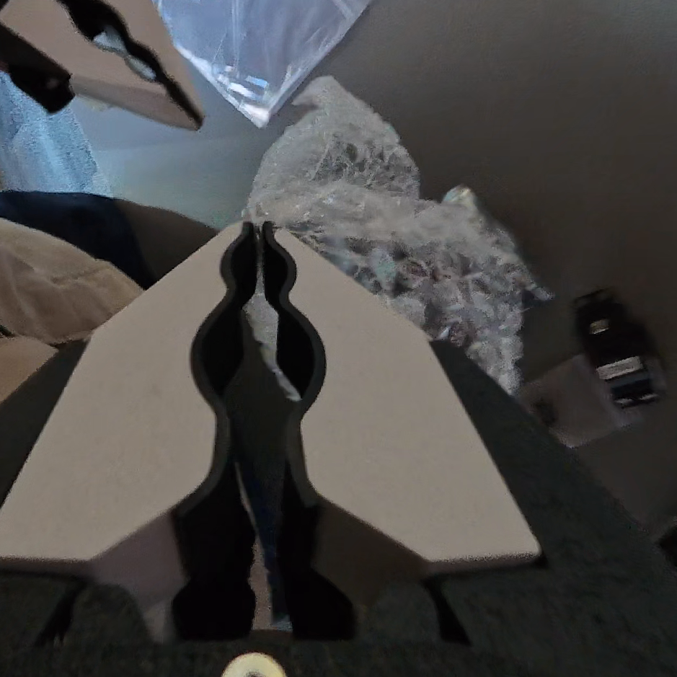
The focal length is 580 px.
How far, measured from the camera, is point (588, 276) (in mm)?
332

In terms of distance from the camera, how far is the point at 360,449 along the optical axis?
79 millimetres

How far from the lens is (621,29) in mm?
323

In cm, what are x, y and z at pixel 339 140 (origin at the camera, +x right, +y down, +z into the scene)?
(-0.1, -5.7, 16.4)

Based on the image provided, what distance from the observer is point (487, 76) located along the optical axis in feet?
1.180

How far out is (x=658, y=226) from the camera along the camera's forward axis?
31.6cm

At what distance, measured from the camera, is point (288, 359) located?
10.8cm

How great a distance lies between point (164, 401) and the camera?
0.083m

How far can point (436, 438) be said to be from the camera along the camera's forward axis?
82mm

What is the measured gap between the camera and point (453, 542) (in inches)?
2.74

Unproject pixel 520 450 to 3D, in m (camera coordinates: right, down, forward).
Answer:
(0.023, 0.014, 0.082)

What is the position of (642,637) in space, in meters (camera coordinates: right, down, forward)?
(0.029, 0.029, 0.064)
